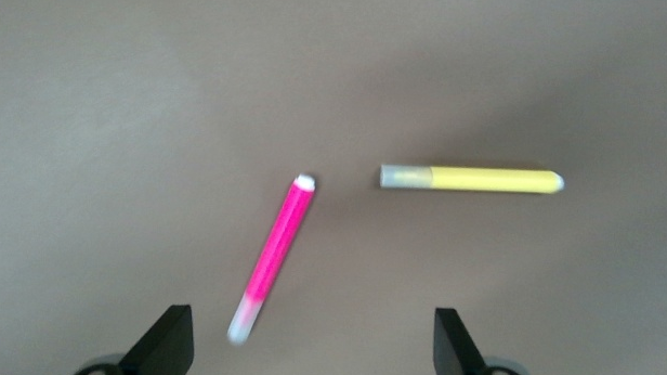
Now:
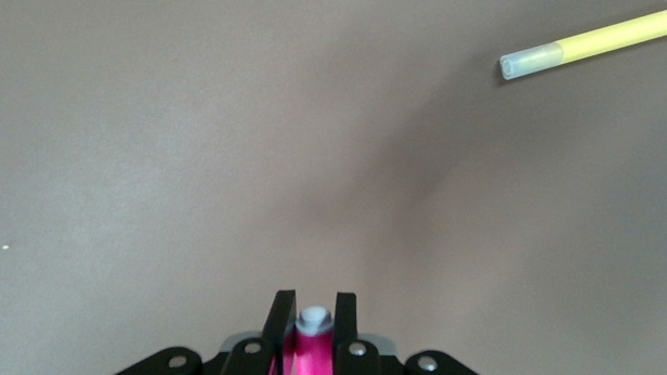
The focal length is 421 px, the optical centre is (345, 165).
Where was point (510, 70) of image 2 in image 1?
[383, 180]
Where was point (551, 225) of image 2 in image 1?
[388, 317]
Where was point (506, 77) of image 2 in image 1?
[381, 184]
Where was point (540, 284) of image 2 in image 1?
[365, 362]
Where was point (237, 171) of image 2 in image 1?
[125, 191]
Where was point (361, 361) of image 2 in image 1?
on the gripper
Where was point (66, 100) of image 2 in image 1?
out of view
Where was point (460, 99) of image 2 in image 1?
[338, 189]
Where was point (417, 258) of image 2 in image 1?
[263, 309]
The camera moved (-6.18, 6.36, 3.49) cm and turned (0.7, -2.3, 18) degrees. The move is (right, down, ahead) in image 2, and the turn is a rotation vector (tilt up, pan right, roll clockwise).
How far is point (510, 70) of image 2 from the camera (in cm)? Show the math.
Match in image 1: (383, 180)
Lens distortion: small
With the camera's turn undone = (383, 180) rotated by (-0.7, 2.3, -18) degrees = (403, 170)
Shift in x = 403 - 510 = -107 px
Pixels from centre = 403 - 345 = 58 px
Depth = (focal length · move right - pixels from centre · move ahead) / shift = (421 · (-6.18) - 58 · 3.49) / (-107) = (-2601.78 - 202.42) / (-107) = -2804.2 / (-107) = 26.2 cm
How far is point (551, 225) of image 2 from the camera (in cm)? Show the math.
Match in image 1: (388, 317)
Lens distortion: small
With the camera's turn undone = (388, 317) rotated by (-0.7, 2.3, -18) degrees = (451, 300)
Shift in x = 451 - 551 = -100 px
Pixels from centre = 451 - 345 = 106 px
Depth = (focal length · move right - pixels from centre · move ahead) / shift = (421 · (-6.18) - 106 · 3.49) / (-100) = (-2601.78 - 369.94) / (-100) = -2971.72 / (-100) = 29.7 cm
